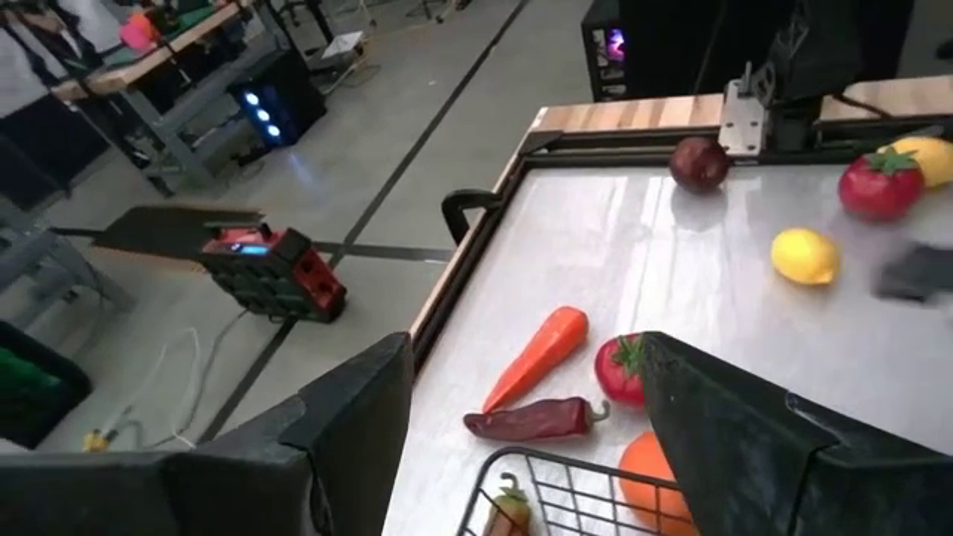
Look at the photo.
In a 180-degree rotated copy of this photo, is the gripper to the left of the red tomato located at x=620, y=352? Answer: no
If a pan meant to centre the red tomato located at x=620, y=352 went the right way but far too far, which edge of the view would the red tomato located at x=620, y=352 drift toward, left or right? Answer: left
